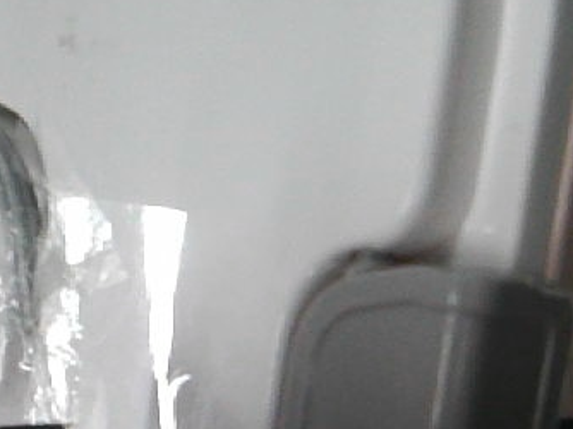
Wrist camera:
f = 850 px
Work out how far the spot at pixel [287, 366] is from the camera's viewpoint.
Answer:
Approx. 11.7cm
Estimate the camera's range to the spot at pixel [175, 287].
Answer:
Approx. 13.8cm
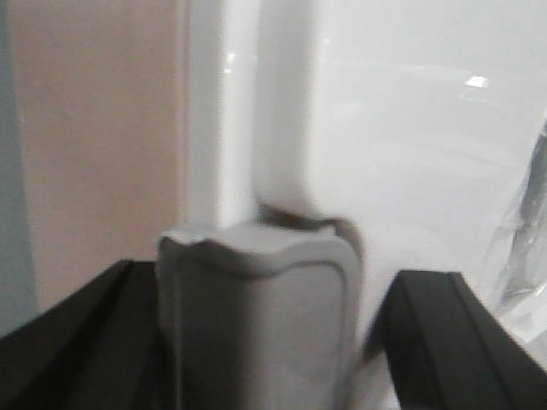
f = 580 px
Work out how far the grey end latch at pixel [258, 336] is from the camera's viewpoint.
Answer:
Approx. 8.8cm
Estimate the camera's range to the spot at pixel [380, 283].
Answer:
Approx. 11.2cm
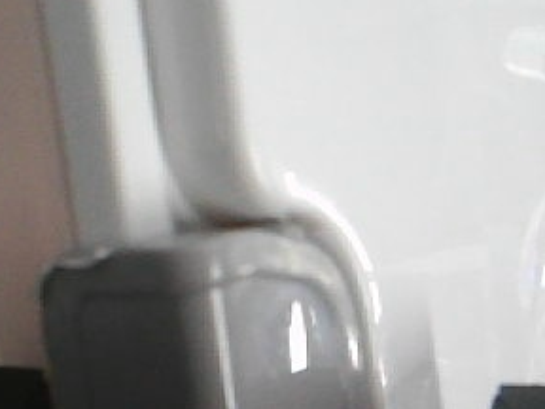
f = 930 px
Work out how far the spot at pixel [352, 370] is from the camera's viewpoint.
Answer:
Approx. 11.4cm
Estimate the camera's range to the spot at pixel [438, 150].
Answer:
Approx. 13.5cm
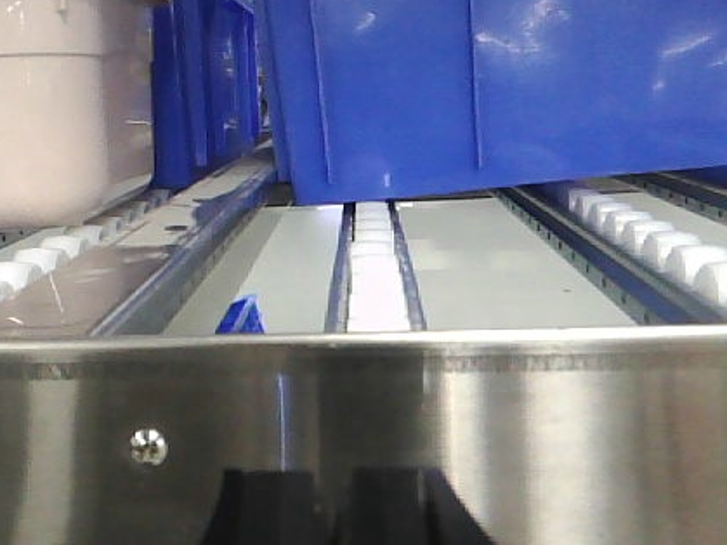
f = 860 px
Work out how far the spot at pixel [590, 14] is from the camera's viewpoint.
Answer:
Approx. 54.1cm
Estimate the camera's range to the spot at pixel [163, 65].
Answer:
Approx. 61.4cm
